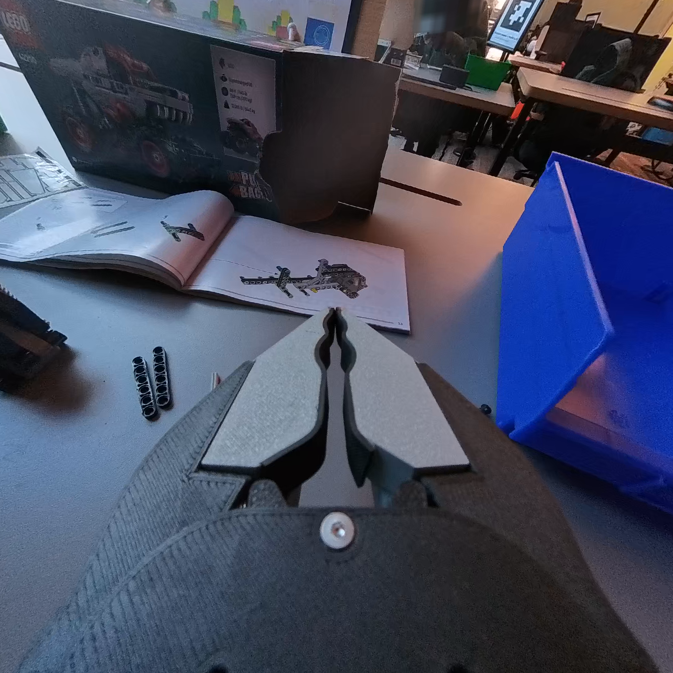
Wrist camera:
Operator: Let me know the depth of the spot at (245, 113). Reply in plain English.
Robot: About 251 millimetres.
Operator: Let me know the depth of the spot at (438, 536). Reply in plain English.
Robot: About 49 millimetres.
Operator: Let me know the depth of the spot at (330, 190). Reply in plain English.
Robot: About 317 millimetres.
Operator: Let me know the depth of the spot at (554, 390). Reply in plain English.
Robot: About 139 millimetres.
